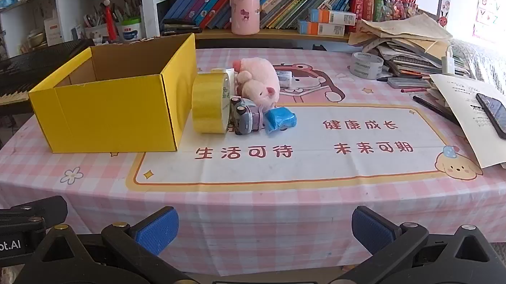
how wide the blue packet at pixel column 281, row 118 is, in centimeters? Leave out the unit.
5.0
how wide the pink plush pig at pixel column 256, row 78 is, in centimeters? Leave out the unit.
6.5
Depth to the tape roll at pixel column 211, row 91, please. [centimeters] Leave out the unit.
35.5
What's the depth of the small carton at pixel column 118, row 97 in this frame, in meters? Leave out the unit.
0.305
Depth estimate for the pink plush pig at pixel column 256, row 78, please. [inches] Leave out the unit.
17.2
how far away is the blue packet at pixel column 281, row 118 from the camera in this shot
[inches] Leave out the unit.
15.9
